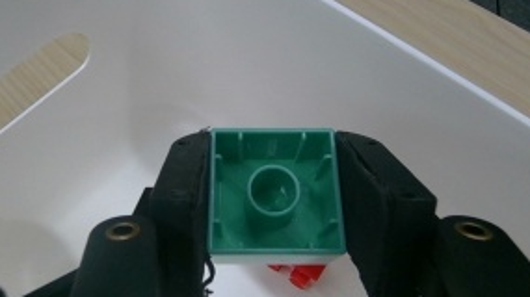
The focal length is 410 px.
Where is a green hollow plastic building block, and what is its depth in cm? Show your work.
Pixel: (272, 236)
Endpoints: (277, 129), (277, 262)
Span in the image = 262 - 129 = 133 px
Actual span ≈ 3.2 cm
Distance = focal length · actual span / span in the image = 410 · 3.2 / 133 = 9.9 cm
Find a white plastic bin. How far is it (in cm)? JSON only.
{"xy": [227, 49], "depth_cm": 19.1}
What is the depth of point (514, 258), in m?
0.061
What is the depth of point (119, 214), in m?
0.249
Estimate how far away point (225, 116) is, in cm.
24.7
